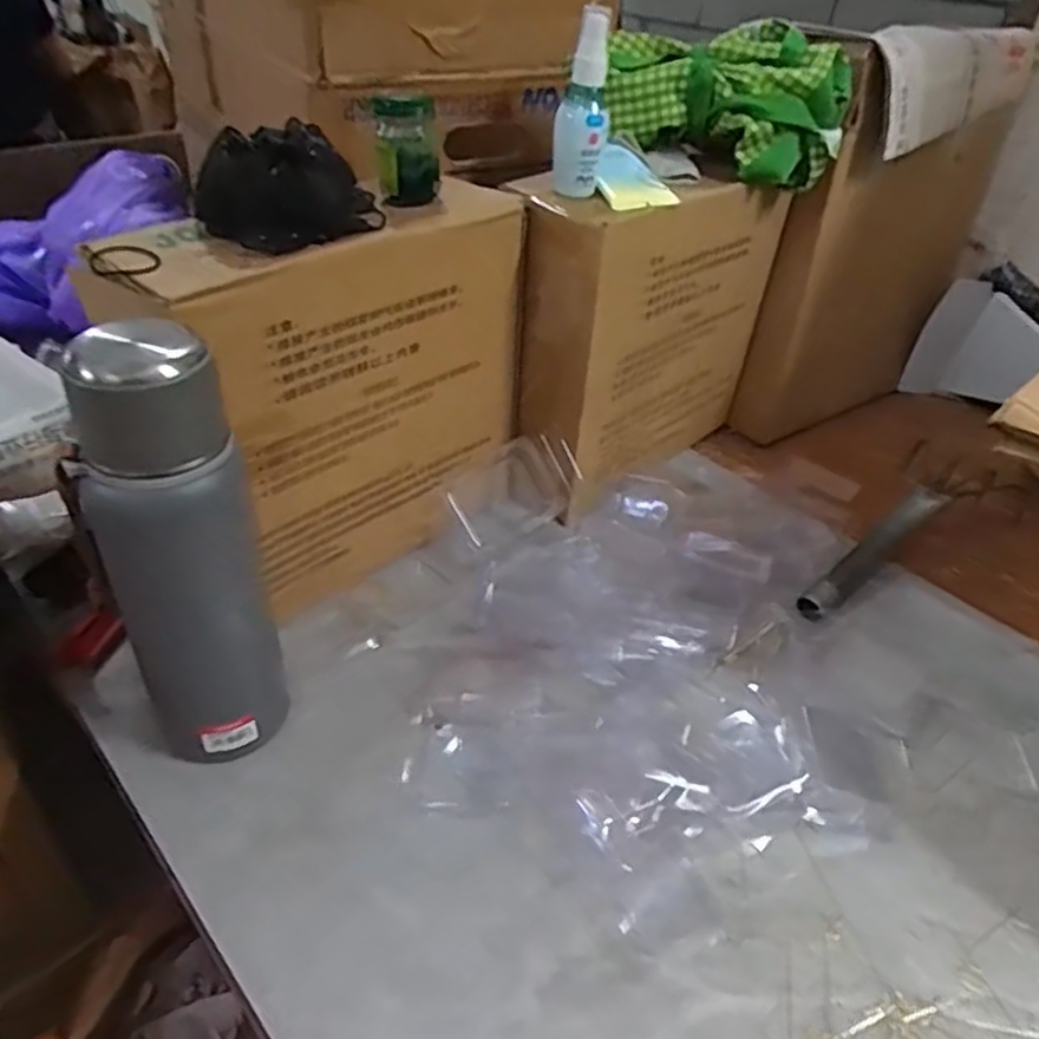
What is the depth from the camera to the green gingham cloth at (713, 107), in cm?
65.0
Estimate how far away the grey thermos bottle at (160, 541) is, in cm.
44.0
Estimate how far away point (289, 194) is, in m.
0.458
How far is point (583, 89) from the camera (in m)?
0.539
